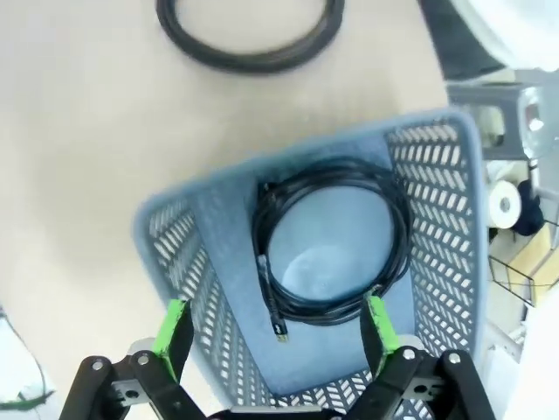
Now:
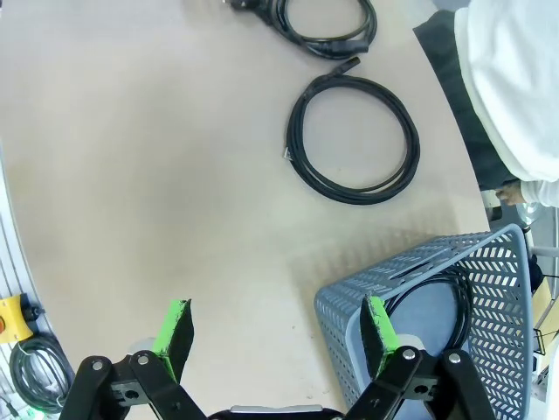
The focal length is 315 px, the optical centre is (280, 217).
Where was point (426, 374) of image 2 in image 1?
on the gripper
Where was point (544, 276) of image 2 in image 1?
[545, 221]
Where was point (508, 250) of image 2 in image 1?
[455, 153]
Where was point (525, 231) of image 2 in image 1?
[530, 169]
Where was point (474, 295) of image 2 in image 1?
[415, 215]
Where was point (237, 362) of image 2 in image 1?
[109, 262]
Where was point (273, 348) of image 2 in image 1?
hidden
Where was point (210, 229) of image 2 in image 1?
[78, 113]
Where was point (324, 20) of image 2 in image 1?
out of view
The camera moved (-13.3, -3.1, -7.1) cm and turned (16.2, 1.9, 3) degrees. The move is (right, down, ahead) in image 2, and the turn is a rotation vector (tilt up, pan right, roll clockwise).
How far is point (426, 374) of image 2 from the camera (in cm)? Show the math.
Same point in image 1: it moves with the camera, so can't triangulate
Depth ≈ 8.4 cm
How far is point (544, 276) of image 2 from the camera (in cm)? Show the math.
Same point in image 1: (545, 221)
Lens distortion: too large to triangulate
Depth ≈ 140.7 cm
